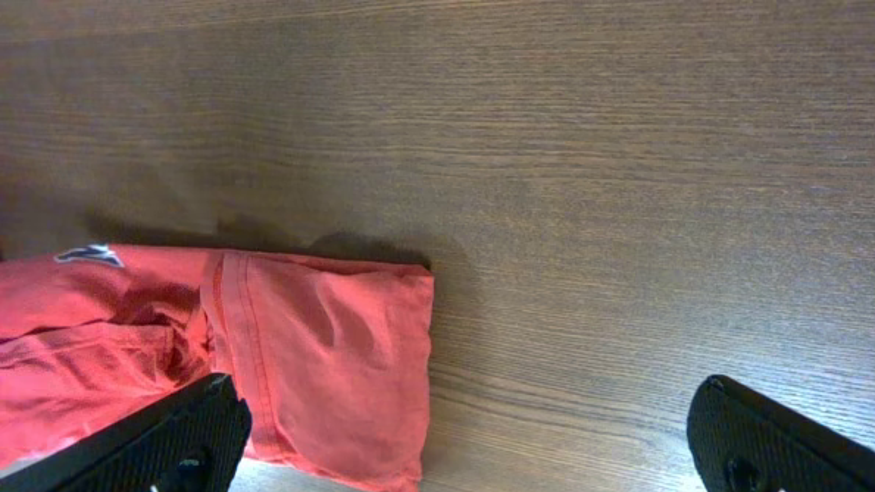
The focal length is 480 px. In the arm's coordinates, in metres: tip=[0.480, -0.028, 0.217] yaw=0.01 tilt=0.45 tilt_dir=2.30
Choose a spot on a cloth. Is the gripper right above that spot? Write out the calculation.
Cloth: at (133, 317)
Spot straight below the gripper: (574, 285)
Error right in the image ≈ -0.355 m
Error up in the image ≈ -0.039 m
Image right, in the arm's axes = (cos(yaw), sin(yaw)) = (cos(0.01), sin(0.01)) = (1.000, 0.010)
Image up, in the arm's axes = (-sin(yaw), cos(yaw)) = (-0.010, 1.000)
Move = error right * image right + error up * image up = -0.355 * (1.000, 0.010) + (-0.039) * (-0.010, 1.000) = (-0.355, -0.043) m
New position = tip + move = (0.480, -0.028) + (-0.355, -0.043) = (0.125, -0.071) m
Distance to move = sqrt((-0.355)^2 + (-0.043)^2) = 0.358 m
Lined up (within 0.02 m)? 0.358 >= 0.02, so no
